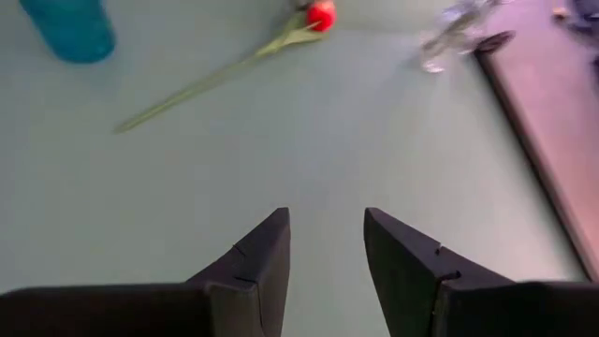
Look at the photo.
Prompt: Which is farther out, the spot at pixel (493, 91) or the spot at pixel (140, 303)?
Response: The spot at pixel (493, 91).

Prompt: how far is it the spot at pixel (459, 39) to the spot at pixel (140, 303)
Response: 19.2 inches.

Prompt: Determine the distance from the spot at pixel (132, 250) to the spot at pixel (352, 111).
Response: 11.5 inches.

